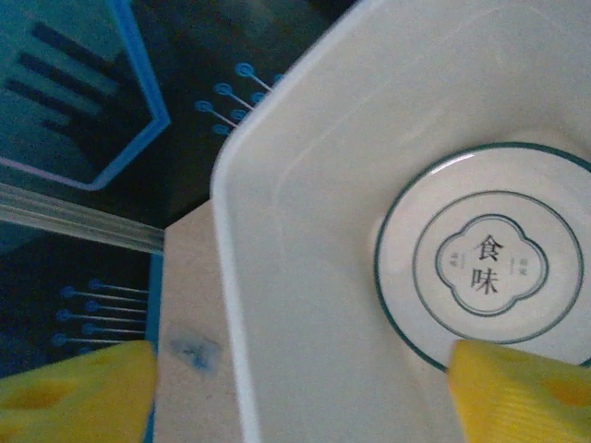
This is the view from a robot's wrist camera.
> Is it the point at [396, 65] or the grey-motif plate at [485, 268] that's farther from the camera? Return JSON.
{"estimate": "grey-motif plate at [485, 268]"}
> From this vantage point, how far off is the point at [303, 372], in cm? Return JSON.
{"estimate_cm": 21.7}
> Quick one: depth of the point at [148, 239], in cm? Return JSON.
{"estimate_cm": 67.9}
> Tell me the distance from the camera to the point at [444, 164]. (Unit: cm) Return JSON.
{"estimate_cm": 30.8}
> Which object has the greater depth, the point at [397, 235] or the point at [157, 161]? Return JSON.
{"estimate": "point at [157, 161]"}
